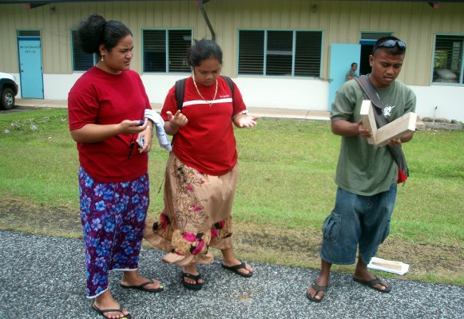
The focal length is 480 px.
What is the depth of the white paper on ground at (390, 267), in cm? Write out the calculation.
Edges: (369, 262), (408, 270)
True size ≈ 30.8 cm
Size in the image = √((408 − 369)² + (270 − 262)²) = 40 px
Distance from the camera = focal length × true size / size in the image = 480 × 30.8 / 40 = 369.6 cm
